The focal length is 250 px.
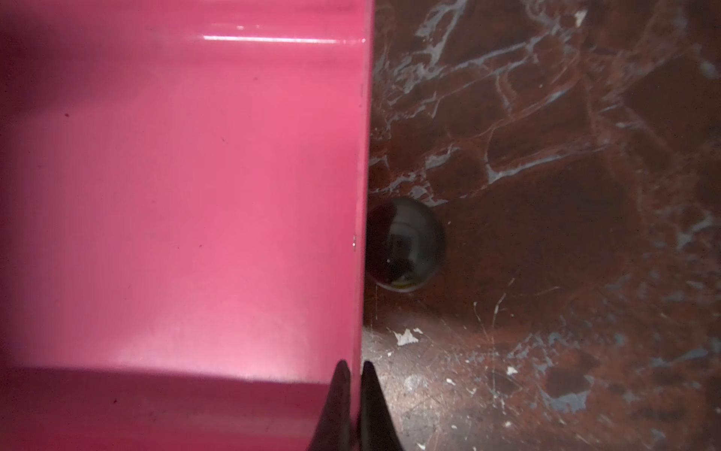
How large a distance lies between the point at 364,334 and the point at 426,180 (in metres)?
0.088

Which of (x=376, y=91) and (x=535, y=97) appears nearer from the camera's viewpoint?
(x=535, y=97)

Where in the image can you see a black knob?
[405, 244]

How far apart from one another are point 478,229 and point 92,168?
0.671 feet

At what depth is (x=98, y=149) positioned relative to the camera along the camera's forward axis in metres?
0.135

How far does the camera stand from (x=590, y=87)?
116 millimetres

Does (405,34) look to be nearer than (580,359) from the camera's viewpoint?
No

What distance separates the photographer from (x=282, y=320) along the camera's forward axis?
12.6 centimetres

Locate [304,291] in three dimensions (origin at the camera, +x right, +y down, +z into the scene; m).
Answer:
(-0.024, 0.030, 0.127)

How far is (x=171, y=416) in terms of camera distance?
0.390 ft

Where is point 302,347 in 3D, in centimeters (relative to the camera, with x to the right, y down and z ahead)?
(-2.5, 5.5, 12.5)

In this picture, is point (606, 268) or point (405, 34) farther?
point (405, 34)

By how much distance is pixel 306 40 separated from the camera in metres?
0.132

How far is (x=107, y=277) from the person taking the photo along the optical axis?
0.131 meters

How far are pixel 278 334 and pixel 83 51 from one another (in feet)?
0.581

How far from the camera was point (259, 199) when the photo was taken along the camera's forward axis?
130 mm

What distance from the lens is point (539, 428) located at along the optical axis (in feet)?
0.400

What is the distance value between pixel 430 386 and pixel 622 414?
0.082 metres
